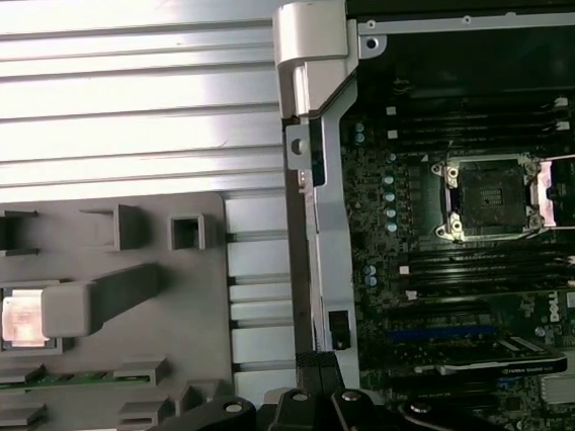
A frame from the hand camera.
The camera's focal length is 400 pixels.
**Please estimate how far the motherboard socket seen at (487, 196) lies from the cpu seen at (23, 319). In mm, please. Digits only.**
418

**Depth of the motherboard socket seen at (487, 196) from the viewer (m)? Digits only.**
0.348

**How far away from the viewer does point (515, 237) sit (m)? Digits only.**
0.348

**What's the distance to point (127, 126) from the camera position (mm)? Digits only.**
374

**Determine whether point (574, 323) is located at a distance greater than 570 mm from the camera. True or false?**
false

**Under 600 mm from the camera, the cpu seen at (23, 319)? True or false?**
true

